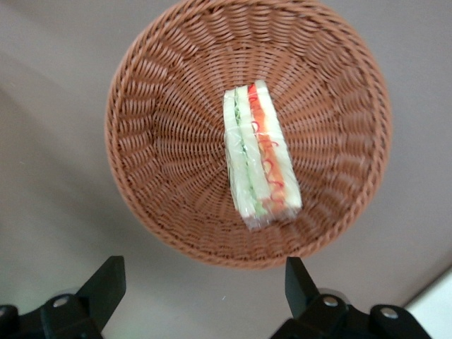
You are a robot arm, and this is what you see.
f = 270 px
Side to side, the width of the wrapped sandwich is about 6 centimetres.
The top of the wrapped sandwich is 12 centimetres above the table.
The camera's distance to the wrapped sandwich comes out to 23 centimetres.
